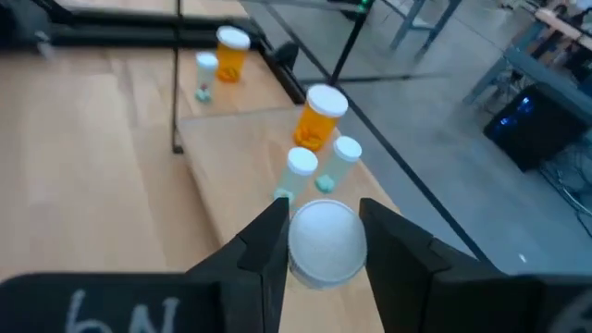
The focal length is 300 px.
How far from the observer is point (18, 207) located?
257 millimetres

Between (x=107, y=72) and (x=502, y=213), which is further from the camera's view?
(x=502, y=213)

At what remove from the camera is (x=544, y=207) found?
219.2 cm

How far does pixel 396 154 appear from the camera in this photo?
202.4 centimetres

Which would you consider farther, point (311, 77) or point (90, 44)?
point (311, 77)

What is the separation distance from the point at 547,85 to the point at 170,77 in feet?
9.886

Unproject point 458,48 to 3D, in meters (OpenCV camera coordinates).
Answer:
(2.124, -1.471, 3.837)

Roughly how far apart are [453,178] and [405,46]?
1.965 metres

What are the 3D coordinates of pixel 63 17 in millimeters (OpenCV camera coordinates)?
(-326, -204, 415)

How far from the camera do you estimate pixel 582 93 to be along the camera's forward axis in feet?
7.474

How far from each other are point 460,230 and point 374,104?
3.679 ft

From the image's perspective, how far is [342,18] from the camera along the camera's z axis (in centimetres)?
335.7

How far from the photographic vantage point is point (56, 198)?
27.2 cm

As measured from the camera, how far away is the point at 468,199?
196.7 centimetres

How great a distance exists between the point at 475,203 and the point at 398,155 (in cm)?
59.7

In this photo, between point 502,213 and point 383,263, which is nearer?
point 383,263

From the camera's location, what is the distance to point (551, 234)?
200.7 cm

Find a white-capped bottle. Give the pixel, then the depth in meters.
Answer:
(323,242), 0.091 meters
